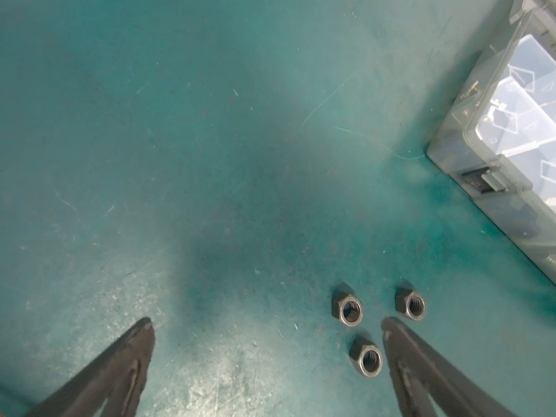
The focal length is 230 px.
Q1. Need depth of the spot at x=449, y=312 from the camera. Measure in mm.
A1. 223 mm

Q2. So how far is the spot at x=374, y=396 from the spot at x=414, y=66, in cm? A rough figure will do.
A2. 30 cm

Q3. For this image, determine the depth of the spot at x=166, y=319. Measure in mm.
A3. 156 mm

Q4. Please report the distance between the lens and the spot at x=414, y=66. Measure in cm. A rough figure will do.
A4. 26 cm

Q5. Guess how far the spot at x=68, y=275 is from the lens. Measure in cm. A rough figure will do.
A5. 14 cm

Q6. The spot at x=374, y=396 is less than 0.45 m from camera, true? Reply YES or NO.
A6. YES

